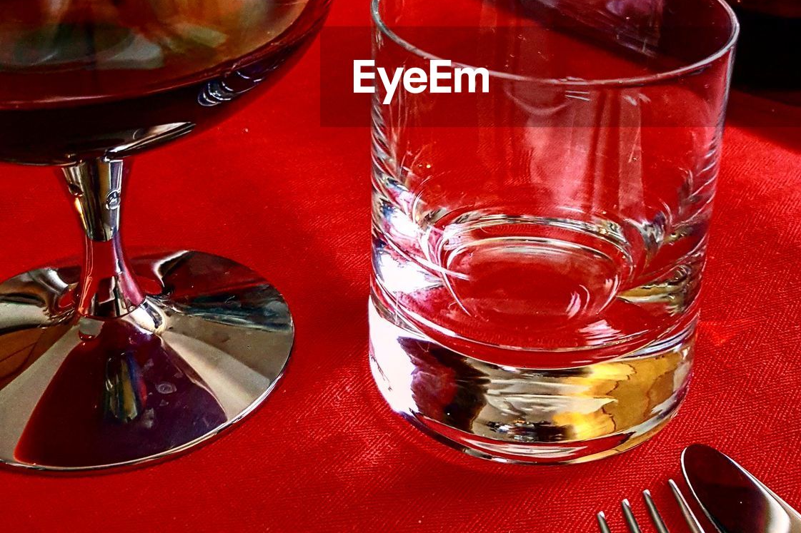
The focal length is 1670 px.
Based on the photo, the length of the glass foot @ 528,395 is estimated at 7 centimeters.
The depth of the crystal glass rim @ 561,81 is 38 centimeters.
The vector from the crystal glass rim @ 561,81 to the thick glass tumbler @ 541,196 has a length of 6 centimeters.
